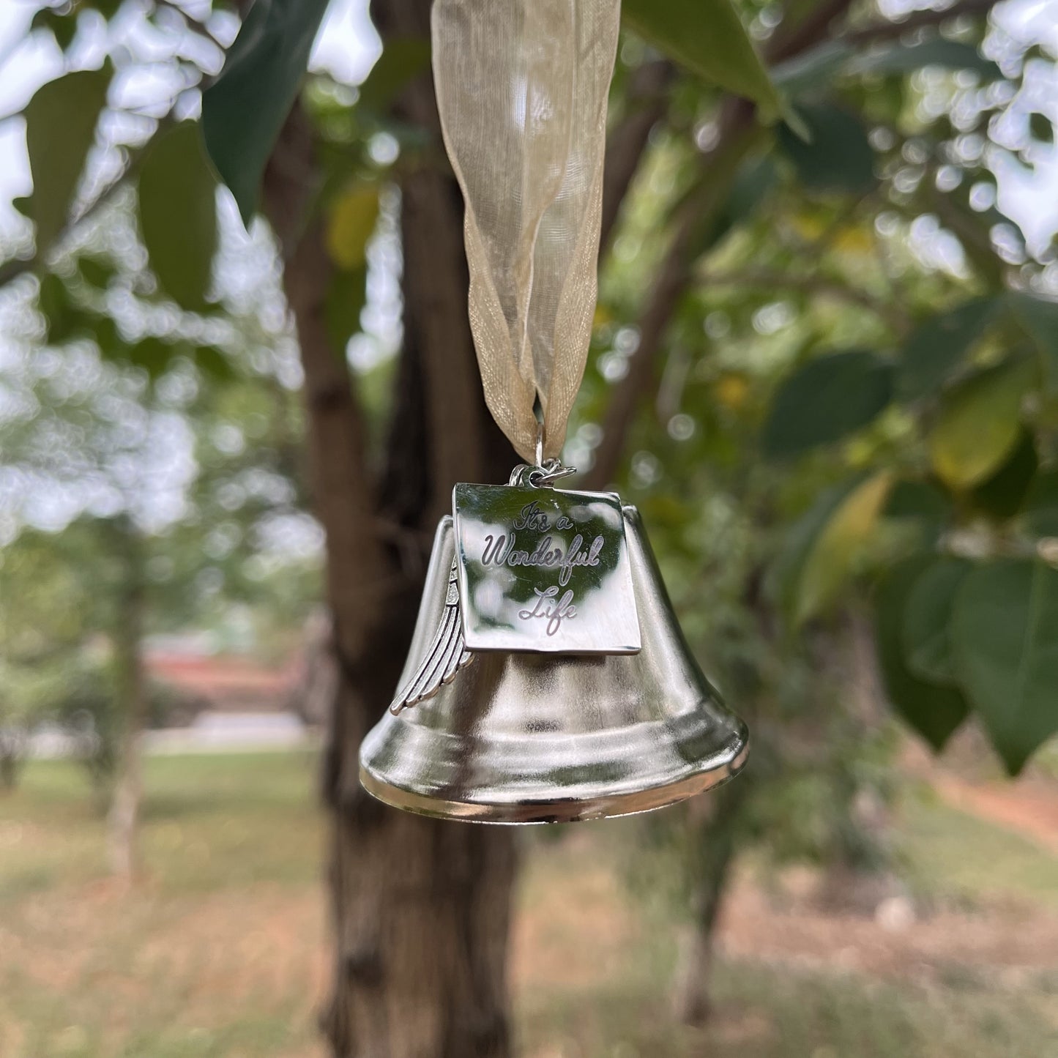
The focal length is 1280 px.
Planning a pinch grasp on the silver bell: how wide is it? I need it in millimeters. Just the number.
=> 59
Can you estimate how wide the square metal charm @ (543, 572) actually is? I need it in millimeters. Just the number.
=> 31
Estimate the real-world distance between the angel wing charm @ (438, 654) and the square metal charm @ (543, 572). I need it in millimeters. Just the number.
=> 26
